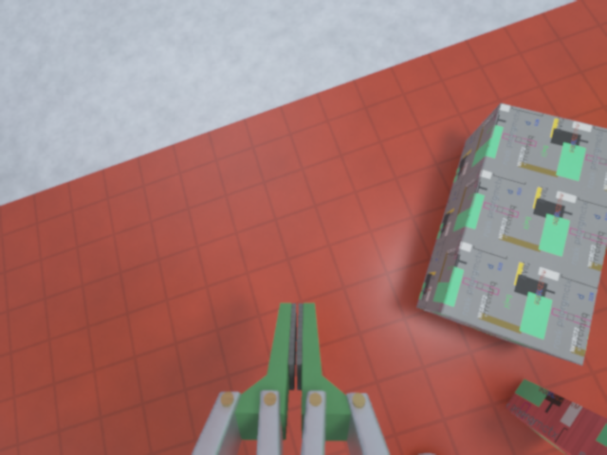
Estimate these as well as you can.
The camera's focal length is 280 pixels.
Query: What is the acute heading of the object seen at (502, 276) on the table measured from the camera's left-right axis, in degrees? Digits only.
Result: 69
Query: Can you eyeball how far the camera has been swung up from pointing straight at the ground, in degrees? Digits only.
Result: 13
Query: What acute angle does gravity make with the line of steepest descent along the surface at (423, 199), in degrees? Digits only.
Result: 90
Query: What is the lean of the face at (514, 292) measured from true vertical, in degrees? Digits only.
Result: 90
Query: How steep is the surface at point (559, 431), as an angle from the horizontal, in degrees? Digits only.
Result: 90
